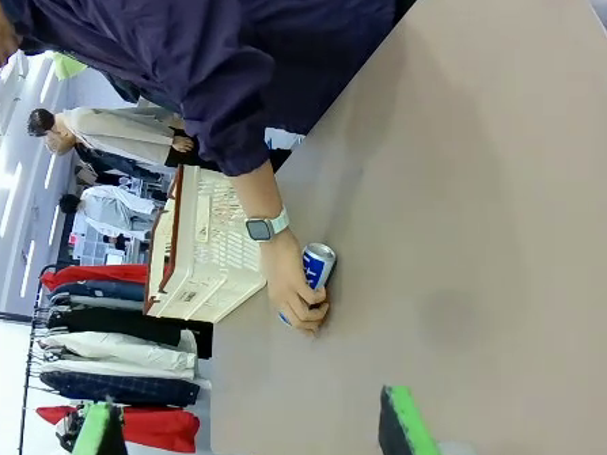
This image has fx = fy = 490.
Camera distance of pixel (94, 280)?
87.7 in
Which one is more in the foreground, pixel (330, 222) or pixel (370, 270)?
pixel (370, 270)
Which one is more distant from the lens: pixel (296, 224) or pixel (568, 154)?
pixel (296, 224)
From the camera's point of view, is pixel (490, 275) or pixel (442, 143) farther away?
pixel (442, 143)
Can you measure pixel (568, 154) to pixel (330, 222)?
17.9 in
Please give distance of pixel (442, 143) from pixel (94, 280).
81.6 in
